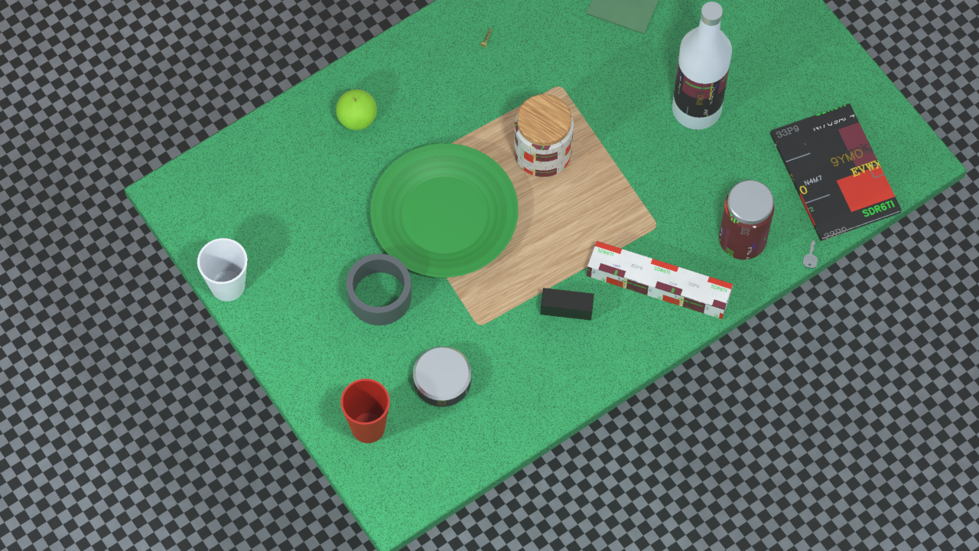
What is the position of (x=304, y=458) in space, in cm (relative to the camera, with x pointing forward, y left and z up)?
(478.0, 33.2, -32.8)

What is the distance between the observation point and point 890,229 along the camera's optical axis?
495.9cm

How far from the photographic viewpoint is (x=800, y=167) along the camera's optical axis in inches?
158.93

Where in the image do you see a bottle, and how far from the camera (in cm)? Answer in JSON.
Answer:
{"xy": [702, 71], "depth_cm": 390.4}

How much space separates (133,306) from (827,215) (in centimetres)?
147.0

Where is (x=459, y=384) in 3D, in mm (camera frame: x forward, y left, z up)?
(3871, 44, -158)

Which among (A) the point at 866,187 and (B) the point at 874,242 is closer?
(A) the point at 866,187

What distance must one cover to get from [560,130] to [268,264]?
47.8cm

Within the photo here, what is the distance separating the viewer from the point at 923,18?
5138 mm

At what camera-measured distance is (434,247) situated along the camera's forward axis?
3991mm

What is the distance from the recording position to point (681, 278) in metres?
3.934

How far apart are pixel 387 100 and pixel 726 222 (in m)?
0.570

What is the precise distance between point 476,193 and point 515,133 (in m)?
0.118

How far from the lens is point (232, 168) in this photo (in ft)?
13.281

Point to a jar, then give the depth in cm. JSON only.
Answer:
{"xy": [543, 135], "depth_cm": 393.9}

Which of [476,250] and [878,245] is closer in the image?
[476,250]

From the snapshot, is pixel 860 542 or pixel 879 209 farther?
pixel 860 542

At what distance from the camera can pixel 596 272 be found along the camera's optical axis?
395.0cm

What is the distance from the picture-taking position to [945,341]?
4870mm
